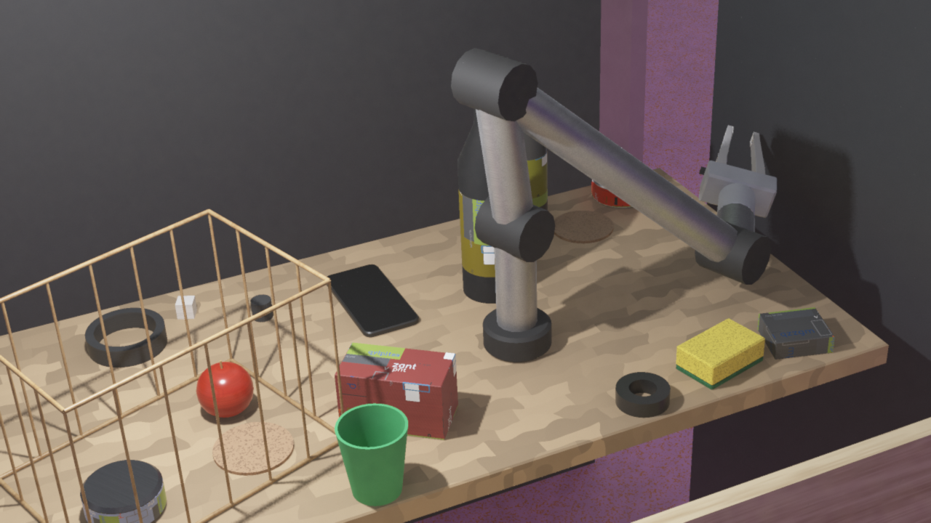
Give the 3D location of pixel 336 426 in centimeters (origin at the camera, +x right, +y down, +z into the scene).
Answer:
(-13.3, 17.1, 144.3)

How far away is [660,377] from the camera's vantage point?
1.607 meters

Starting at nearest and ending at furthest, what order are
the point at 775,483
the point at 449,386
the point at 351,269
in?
the point at 775,483 → the point at 449,386 → the point at 351,269

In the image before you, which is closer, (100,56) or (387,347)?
(387,347)

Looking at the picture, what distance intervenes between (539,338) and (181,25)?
2.190ft

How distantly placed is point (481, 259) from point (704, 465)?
2.747 feet

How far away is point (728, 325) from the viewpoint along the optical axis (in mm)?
1668

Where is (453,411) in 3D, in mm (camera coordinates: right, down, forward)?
(-14, 170, 1584)

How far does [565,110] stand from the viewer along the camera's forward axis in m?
1.542

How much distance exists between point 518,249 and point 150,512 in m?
0.493

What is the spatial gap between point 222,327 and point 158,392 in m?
0.157

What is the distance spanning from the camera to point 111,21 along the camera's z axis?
1850 mm

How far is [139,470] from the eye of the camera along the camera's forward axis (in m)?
1.474

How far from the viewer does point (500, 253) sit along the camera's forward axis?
162.1 centimetres

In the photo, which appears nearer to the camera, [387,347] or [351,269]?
[387,347]

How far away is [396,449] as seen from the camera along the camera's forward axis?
1427mm

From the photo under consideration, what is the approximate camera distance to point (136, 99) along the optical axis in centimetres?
191.5
